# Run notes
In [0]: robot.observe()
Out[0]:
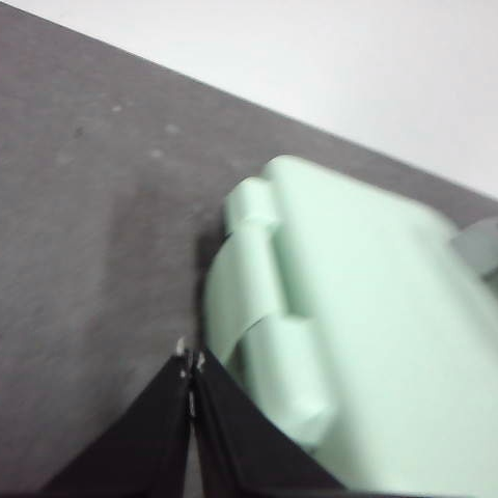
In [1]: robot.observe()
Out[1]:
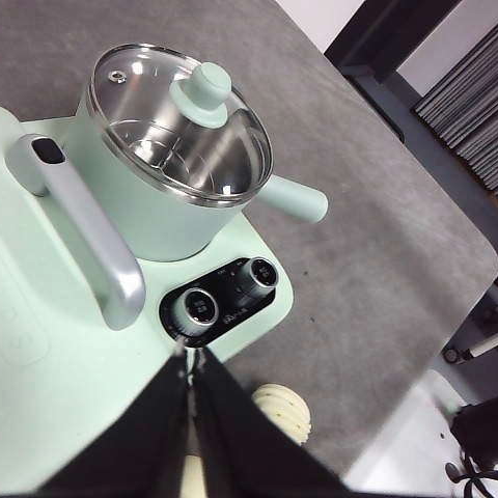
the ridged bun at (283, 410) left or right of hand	right
